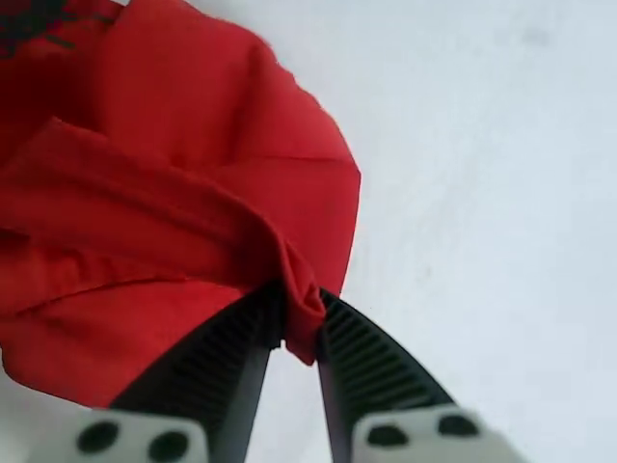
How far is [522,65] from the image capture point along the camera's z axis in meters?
0.247

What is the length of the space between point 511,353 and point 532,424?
5.4 centimetres

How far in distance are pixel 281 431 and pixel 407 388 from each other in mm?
196

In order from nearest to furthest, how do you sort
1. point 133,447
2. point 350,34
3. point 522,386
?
point 133,447
point 350,34
point 522,386

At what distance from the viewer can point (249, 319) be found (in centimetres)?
11.5

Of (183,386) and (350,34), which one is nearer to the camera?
(183,386)

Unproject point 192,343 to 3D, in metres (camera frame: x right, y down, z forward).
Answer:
(-0.030, 0.026, 0.102)

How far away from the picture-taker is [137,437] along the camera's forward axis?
71 mm

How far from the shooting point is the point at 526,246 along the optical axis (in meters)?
0.264

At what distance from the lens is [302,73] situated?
23.2 centimetres

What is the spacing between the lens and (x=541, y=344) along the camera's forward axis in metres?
0.276

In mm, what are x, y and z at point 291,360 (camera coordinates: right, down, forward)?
(-16, 75, 255)

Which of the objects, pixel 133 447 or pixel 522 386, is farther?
pixel 522 386

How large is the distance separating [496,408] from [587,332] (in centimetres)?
7.6

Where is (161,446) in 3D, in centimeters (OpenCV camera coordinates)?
(-2.6, 3.5, 7.1)

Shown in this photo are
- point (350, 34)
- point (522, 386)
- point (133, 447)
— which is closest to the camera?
point (133, 447)

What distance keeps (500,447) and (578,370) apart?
0.845 ft

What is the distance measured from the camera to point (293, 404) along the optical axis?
25.9cm

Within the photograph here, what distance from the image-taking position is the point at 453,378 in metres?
0.271

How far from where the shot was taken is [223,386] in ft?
0.295

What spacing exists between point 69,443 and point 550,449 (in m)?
0.312

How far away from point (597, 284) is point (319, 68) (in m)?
0.216
